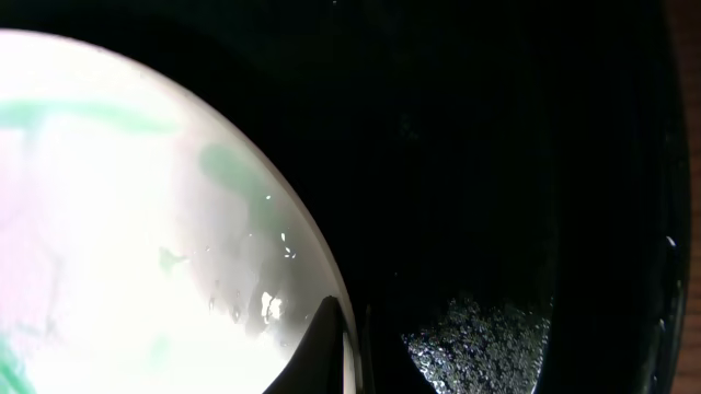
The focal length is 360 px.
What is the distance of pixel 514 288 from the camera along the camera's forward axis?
93mm

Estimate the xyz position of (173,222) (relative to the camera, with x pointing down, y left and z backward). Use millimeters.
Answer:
(8, 48, -98)

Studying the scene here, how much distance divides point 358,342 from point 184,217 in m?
0.06

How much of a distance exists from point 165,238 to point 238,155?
0.107 ft

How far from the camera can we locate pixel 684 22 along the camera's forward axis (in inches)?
3.17

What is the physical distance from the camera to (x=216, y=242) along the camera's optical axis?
0.10 meters

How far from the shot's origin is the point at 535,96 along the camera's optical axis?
86mm

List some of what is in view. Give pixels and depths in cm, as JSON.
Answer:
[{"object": "white plate", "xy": [144, 220], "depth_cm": 10.0}]

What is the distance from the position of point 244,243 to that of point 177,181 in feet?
0.08

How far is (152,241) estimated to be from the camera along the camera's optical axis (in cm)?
10.0

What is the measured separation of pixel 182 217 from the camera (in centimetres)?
9.7

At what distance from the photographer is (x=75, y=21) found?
0.10 meters

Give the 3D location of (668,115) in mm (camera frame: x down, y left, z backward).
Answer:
(-19, -76, -83)

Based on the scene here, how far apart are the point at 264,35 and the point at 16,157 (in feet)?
0.27

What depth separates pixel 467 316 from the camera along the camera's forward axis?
96mm

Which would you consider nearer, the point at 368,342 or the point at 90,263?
the point at 368,342
